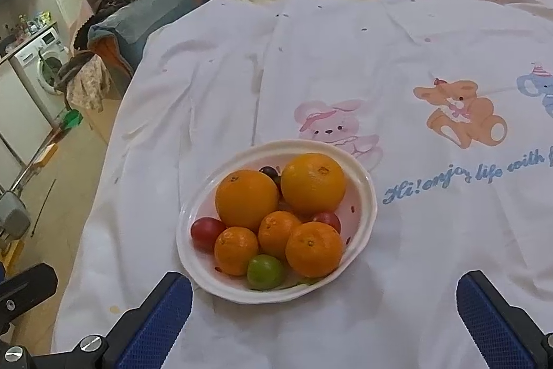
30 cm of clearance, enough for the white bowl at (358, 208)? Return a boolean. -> true
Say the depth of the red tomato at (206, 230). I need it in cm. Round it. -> 29
